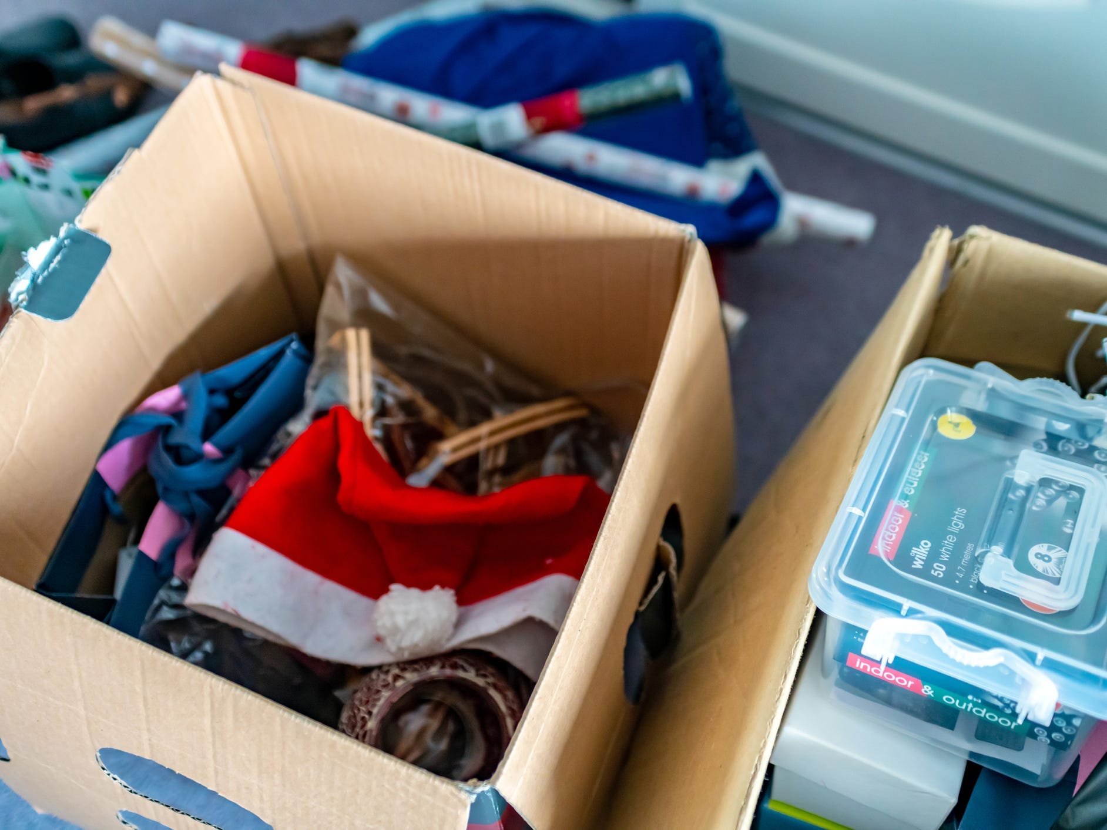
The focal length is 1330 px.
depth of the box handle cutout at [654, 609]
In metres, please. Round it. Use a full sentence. The camera is separated from the box handle cutout at [654, 609] by 0.81 m.
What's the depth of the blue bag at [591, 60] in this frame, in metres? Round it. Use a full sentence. The estimated depth of the blue bag at [591, 60] from the camera is 1.19 m.
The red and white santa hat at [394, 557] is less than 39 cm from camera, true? no
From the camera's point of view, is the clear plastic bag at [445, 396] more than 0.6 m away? yes
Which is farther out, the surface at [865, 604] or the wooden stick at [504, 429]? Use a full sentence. Looking at the surface at [865, 604] and the wooden stick at [504, 429], the one further back is the wooden stick at [504, 429].
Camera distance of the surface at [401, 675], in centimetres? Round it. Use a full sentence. The camera is separated from the surface at [401, 675] by 77 cm.
